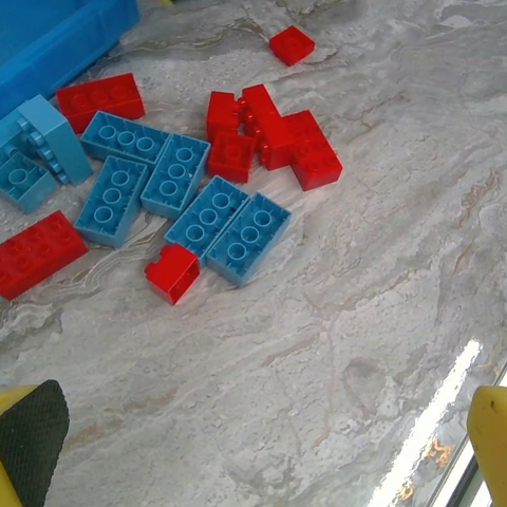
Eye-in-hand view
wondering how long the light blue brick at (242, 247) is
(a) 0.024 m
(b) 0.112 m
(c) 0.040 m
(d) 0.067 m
d
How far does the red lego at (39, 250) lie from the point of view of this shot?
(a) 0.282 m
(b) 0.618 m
a
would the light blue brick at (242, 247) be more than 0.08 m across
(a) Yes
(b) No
b
